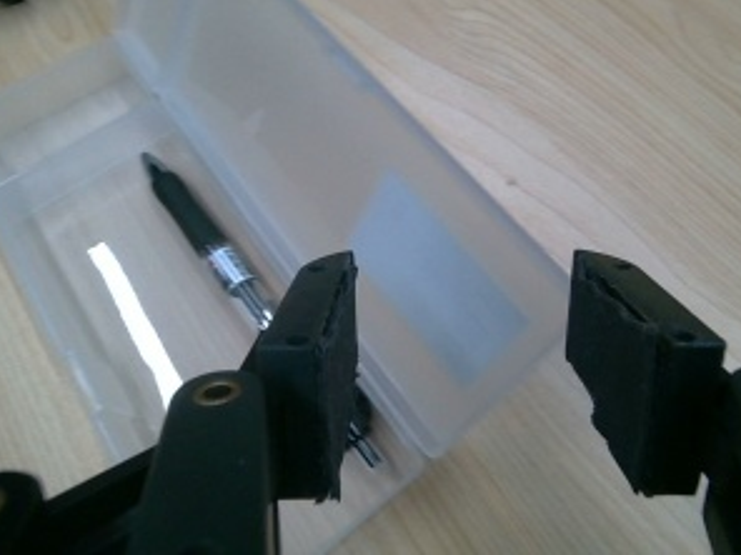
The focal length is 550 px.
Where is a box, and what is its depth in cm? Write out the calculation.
Position in the image: (331, 161)
Edge pixels: (81, 389), (398, 105)
Size in the image = sqrt((398 - 81)^2 + (389 - 105)^2) = 426 px
Real size ≈ 15.7 cm
Depth = focal length * real size / size in the image = 550 * 15.7 / 426 = 20.3 cm
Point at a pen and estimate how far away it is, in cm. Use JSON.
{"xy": [194, 223], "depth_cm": 19.5}
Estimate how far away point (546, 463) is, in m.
0.170
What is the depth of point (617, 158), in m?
0.216
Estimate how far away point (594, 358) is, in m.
0.088
